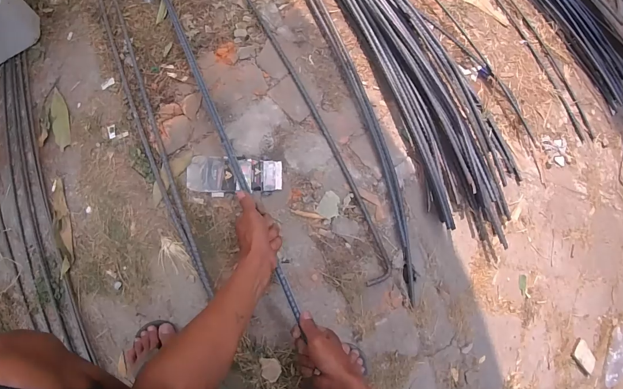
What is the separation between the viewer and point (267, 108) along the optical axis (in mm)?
708

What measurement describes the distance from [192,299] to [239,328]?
0.779ft

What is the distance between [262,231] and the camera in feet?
1.77

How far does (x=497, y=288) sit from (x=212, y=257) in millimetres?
625

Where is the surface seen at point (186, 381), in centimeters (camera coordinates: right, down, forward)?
(-12.7, 21.8, 34.5)

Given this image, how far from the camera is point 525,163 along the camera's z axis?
2.486 ft

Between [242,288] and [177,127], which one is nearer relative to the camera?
[242,288]

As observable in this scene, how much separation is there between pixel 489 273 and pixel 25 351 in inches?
32.04

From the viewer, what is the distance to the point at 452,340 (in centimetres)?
66.1

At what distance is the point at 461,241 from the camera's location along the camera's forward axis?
71.4cm

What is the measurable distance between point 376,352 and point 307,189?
35.4cm

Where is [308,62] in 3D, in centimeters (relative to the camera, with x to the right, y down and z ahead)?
(0.1, -29.0, 74.8)

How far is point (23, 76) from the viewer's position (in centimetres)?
64.9

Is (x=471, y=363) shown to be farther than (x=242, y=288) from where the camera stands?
Yes

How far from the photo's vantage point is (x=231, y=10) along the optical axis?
0.76 m

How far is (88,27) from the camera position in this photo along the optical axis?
0.69m

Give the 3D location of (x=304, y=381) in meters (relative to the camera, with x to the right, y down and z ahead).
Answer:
(0.006, 0.349, 0.597)

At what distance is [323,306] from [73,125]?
667mm

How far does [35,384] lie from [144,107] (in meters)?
0.60

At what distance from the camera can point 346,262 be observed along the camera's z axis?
0.67 meters
